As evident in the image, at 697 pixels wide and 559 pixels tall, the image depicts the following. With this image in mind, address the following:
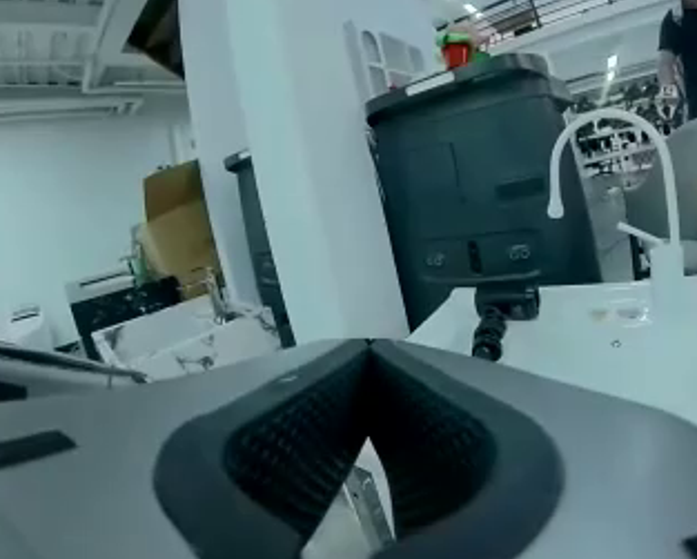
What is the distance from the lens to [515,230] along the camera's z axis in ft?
2.533

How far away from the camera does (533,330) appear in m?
0.596

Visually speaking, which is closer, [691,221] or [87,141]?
[691,221]

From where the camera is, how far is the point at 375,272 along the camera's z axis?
89.5cm

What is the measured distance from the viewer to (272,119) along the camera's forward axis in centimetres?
73.6

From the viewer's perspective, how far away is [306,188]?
735 mm

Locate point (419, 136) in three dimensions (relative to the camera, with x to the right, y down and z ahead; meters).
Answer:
(0.191, -0.376, 0.830)

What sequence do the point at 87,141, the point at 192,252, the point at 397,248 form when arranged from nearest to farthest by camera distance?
the point at 397,248
the point at 192,252
the point at 87,141

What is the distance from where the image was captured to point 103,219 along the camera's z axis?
11.482ft

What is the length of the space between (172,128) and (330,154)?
419.6cm

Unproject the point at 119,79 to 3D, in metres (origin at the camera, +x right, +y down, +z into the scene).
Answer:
(-2.604, -1.990, 2.887)

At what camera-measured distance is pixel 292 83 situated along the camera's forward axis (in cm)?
66.6

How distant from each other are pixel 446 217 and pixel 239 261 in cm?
110.0

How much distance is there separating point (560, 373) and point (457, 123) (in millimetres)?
610

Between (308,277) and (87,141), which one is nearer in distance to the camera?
(308,277)

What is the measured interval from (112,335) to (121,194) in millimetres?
3343

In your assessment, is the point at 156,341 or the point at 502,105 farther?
the point at 156,341

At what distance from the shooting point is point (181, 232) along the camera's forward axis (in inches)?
66.56

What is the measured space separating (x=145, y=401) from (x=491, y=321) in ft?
2.009

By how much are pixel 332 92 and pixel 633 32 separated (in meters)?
5.959

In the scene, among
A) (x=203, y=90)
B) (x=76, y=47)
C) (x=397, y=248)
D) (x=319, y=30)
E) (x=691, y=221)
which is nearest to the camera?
(x=691, y=221)

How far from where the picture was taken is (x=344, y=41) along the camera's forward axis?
2.547 feet

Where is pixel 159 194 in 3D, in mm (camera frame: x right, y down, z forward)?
(-927, -363, 1507)
